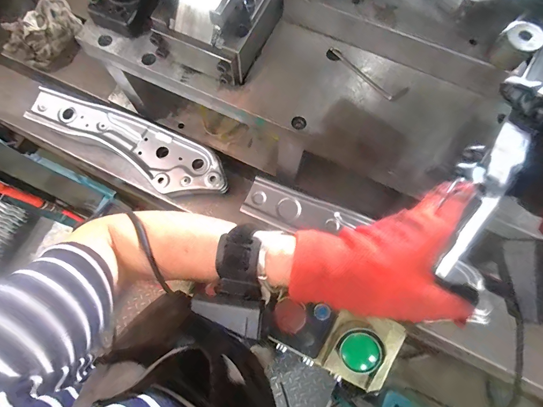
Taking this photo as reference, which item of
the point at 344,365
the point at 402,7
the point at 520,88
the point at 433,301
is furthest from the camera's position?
the point at 344,365

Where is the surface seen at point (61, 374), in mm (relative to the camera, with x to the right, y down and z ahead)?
(-139, 113, 205)

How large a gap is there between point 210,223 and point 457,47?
1.275ft

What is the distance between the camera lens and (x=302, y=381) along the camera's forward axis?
1277 millimetres

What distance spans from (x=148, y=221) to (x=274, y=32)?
0.340 m

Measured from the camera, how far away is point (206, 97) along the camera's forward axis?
46.0 centimetres

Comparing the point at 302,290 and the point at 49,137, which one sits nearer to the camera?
the point at 302,290

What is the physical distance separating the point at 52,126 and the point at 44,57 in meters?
0.205

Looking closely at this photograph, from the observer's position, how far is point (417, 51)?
1.475ft

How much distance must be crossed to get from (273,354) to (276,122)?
1.094m

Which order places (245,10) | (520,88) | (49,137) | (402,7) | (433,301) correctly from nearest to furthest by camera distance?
(433,301), (520,88), (245,10), (402,7), (49,137)

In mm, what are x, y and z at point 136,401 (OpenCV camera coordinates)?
(-99, 146, 232)

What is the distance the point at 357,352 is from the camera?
634mm

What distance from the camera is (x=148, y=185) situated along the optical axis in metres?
0.667

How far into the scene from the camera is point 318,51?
0.470m

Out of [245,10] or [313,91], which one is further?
[313,91]

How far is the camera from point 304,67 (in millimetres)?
469

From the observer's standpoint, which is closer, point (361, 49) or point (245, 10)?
point (245, 10)

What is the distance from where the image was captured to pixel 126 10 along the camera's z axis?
454mm

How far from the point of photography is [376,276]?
233mm

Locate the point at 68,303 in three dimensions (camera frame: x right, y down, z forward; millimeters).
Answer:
(-158, 78, 242)

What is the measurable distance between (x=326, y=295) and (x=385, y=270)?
46 mm

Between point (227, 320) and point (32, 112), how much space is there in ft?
2.076
